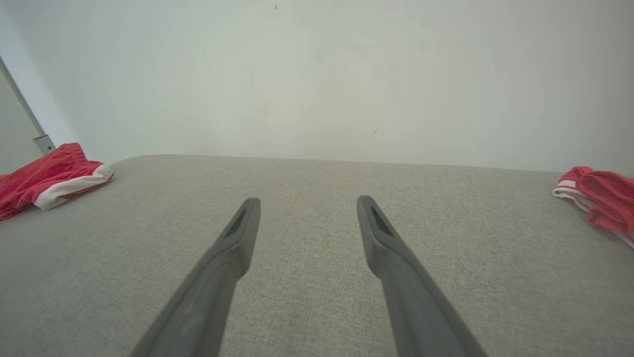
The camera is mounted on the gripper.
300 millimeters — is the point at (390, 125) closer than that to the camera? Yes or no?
No
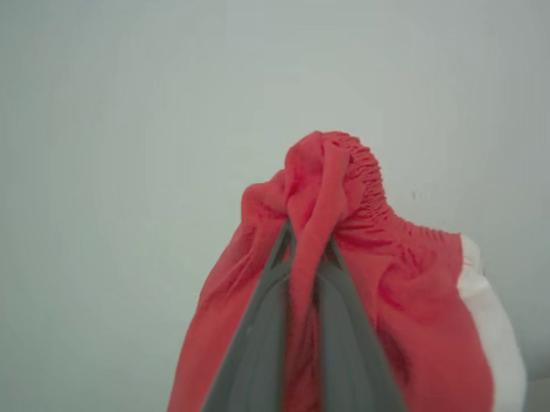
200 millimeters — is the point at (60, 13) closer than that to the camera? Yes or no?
No
